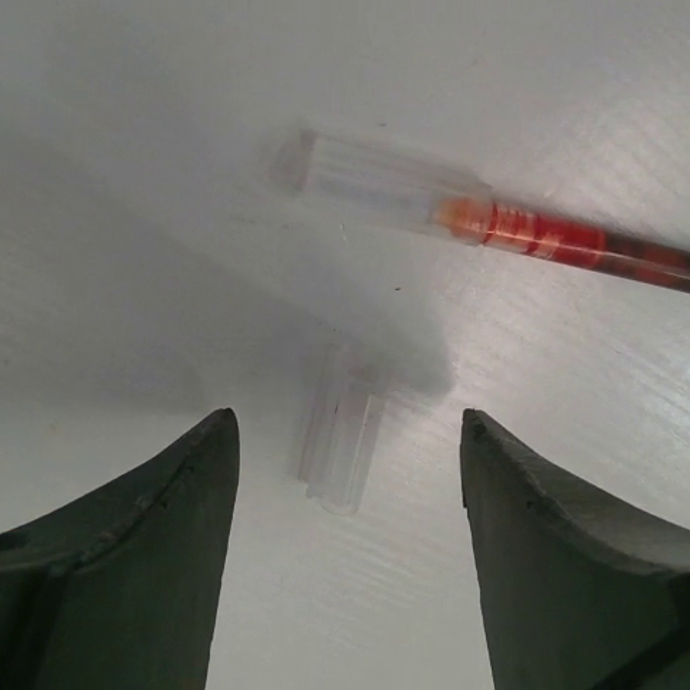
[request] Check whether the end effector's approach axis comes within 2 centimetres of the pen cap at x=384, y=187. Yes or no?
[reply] No.
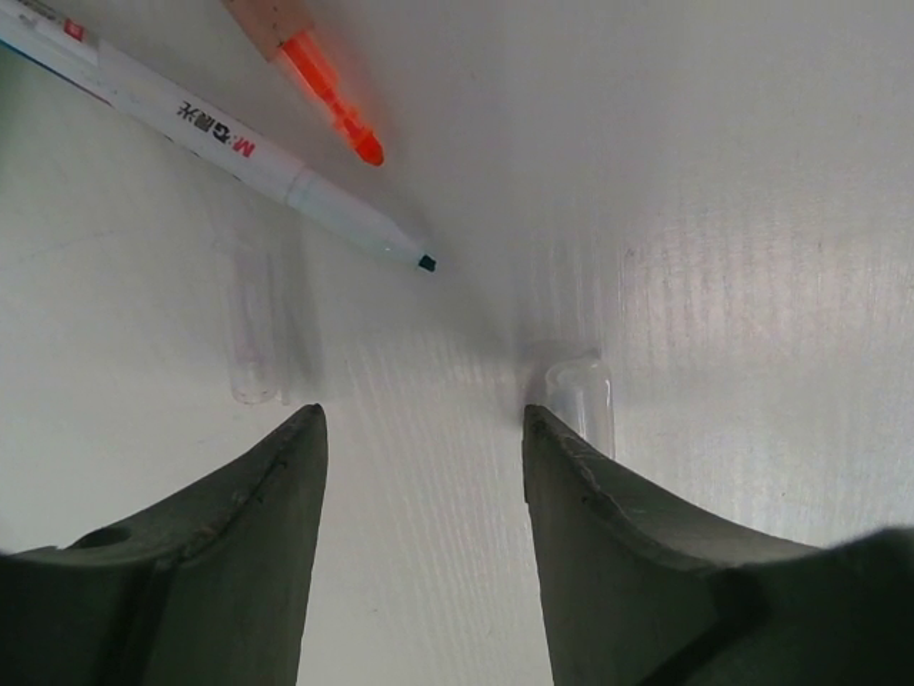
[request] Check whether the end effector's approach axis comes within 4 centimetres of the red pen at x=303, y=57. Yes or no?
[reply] No.
